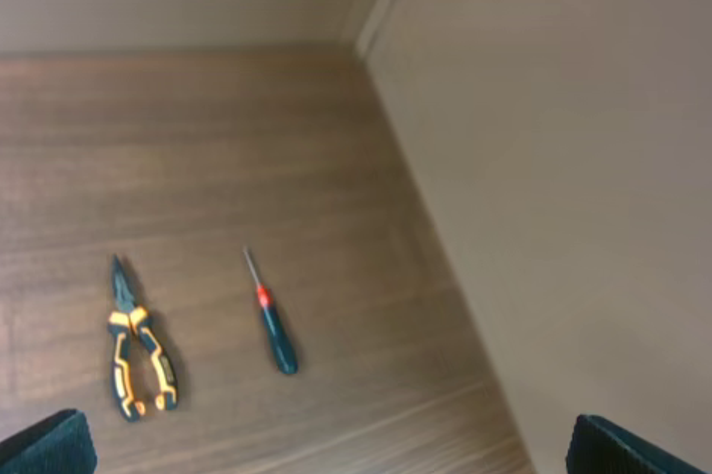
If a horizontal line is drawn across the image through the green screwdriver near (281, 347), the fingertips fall below it.
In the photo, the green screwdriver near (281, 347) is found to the left of the gripper.
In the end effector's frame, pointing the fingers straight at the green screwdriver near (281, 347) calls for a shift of 56 millimeters left and 228 millimeters down.
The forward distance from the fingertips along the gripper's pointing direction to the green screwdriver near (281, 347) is 357 millimeters.
